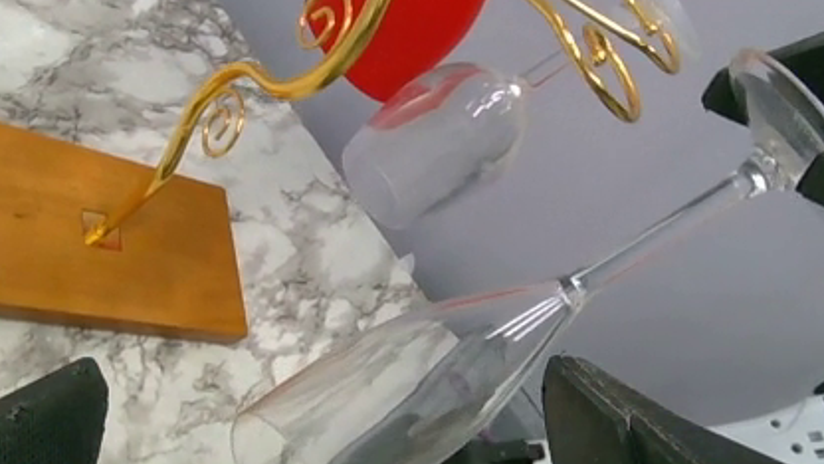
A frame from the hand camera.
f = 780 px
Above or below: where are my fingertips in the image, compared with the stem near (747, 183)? Below
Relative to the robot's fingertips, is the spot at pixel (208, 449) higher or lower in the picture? Lower
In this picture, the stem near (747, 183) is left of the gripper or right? Right
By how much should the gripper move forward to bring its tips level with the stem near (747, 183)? 8.8 centimeters
